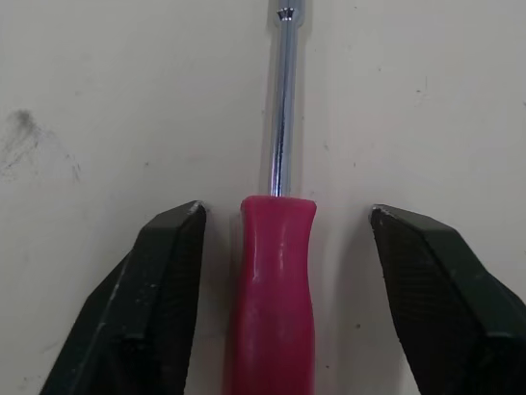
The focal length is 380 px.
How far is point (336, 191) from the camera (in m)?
0.103
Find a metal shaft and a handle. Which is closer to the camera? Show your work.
Metal shaft: at (277, 181), depth ≈ 10.2 cm
Handle: at (270, 350), depth ≈ 8.1 cm
Depths: 8.1 < 10.2
Answer: handle
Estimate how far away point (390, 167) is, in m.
0.105
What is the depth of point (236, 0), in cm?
11.6
